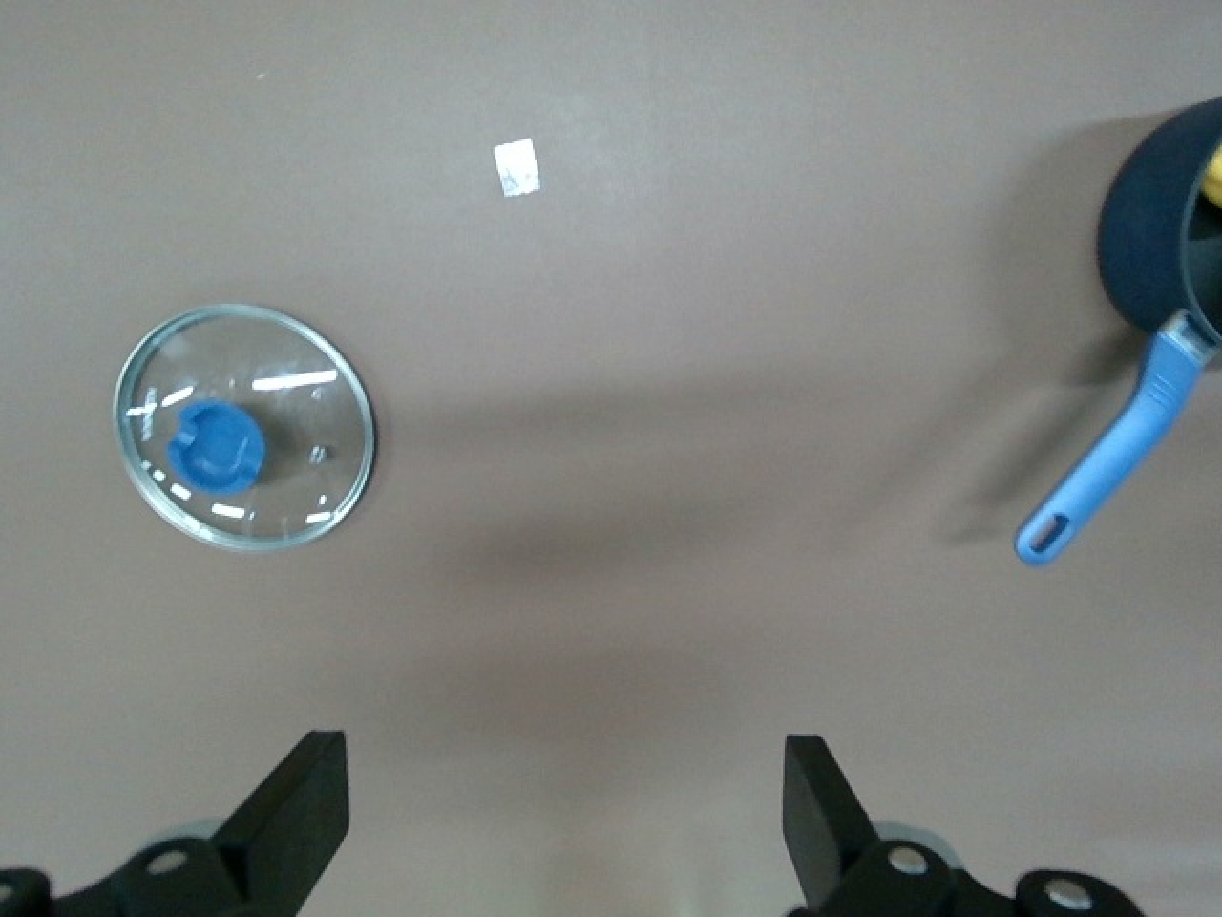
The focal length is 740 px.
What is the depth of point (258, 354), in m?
0.490
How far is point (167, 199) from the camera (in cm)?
46.2
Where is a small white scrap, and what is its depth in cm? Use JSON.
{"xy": [516, 157], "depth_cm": 46.6}
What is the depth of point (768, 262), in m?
0.490
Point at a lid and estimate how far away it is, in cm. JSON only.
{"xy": [243, 419], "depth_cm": 46.1}
